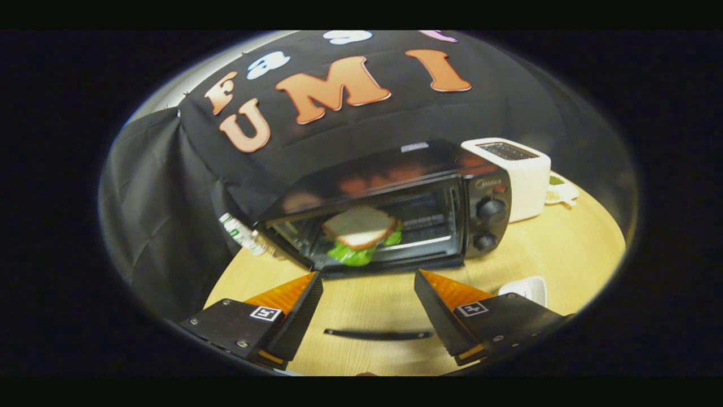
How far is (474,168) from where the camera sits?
6.85 inches

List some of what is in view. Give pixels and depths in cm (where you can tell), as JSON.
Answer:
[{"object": "small plate", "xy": [561, 195]}, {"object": "white pop-up toaster", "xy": [522, 175], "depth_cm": 21.2}, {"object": "round wooden table", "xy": [564, 248]}, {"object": "white dish", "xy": [528, 288]}, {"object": "plastic bottle", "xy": [242, 233], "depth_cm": 49.3}, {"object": "black toaster oven", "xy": [395, 169]}]

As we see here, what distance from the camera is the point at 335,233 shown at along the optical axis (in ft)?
0.95

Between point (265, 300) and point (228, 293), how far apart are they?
547mm

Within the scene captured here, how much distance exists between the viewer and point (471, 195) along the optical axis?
0.17 meters

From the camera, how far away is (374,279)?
308 mm

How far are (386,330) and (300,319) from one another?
0.20m

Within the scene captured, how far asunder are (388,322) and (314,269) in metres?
0.18

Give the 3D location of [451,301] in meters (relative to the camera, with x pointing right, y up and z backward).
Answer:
(0.049, -0.060, -0.087)

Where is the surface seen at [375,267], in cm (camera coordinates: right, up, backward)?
(1.7, -10.8, -29.9)

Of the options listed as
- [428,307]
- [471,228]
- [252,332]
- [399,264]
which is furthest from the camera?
[399,264]

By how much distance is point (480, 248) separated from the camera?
0.689 ft

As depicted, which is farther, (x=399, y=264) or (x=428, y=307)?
(x=399, y=264)

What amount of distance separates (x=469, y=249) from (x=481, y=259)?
6.5cm

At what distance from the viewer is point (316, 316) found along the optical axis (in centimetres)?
27.6

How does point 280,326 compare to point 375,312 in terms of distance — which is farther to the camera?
point 375,312

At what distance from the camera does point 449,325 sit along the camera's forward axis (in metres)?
0.07

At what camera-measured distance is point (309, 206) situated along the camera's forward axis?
0.24m
